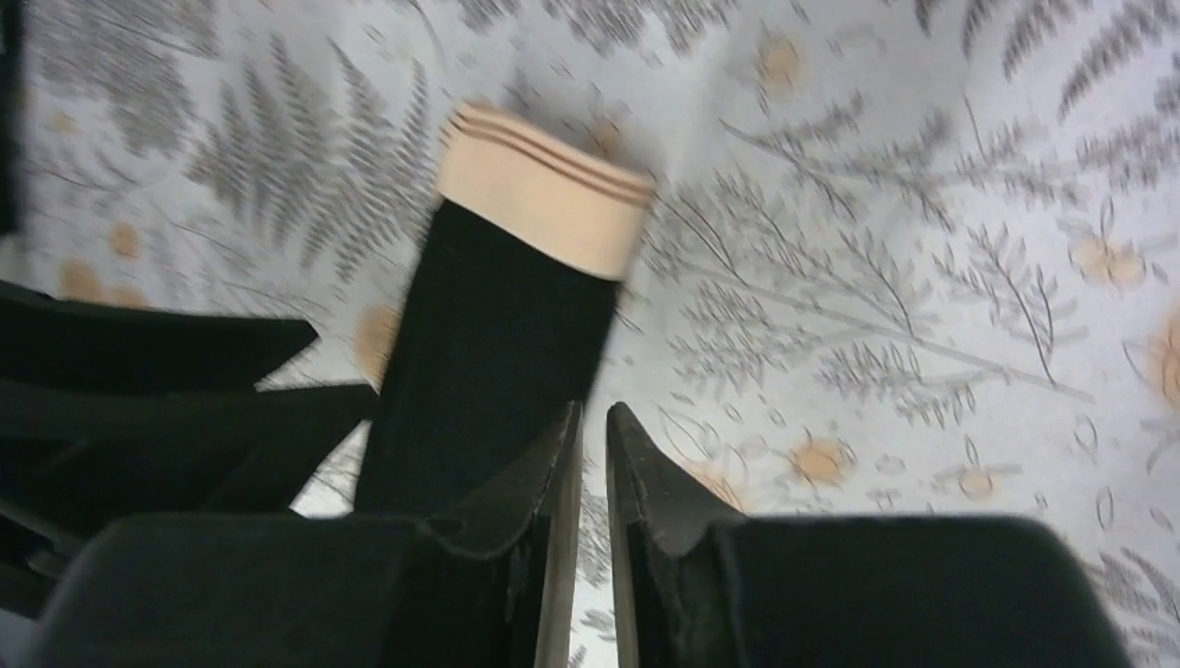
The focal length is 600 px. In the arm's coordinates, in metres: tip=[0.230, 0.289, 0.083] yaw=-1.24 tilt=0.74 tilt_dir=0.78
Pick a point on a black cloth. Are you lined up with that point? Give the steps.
Black cloth: at (505, 313)
Where the gripper would land if lowered vertically: (672, 346)
Gap right in the picture ~ -0.061 m
Gap up in the picture ~ 0.010 m
Picture right, in the arm's axes = (cos(yaw), sin(yaw)) = (cos(-1.24), sin(-1.24)) = (0.325, -0.946)
Picture up, in the arm's axes = (-sin(yaw), cos(yaw)) = (0.946, 0.325)
Move = gap right * picture right + gap up * picture up = -0.061 * (0.325, -0.946) + 0.010 * (0.946, 0.325) = (-0.010, 0.061) m
New position = tip + move = (0.230, 0.289) + (-0.010, 0.061) = (0.220, 0.350) m
Distance to move = sqrt((-0.010)**2 + 0.061**2) = 0.062 m
Lined up (within 0.02 m)? 0.062 >= 0.02, so no
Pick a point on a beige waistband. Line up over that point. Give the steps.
Beige waistband: at (562, 201)
Where the gripper would land if lowered vertically: (672, 346)
Gap right in the picture ~ -0.028 m
Gap up in the picture ~ 0.052 m
Picture right, in the arm's axes = (cos(yaw), sin(yaw)) = (cos(-1.24), sin(-1.24)) = (0.325, -0.946)
Picture up, in the arm's axes = (-sin(yaw), cos(yaw)) = (0.946, 0.325)
Move = gap right * picture right + gap up * picture up = -0.028 * (0.325, -0.946) + 0.052 * (0.946, 0.325) = (0.040, 0.043) m
New position = tip + move = (0.230, 0.289) + (0.040, 0.043) = (0.270, 0.332) m
Distance to move = sqrt(0.040**2 + 0.043**2) = 0.059 m
Lined up already (within 0.02 m)? 0.059 >= 0.02, so no
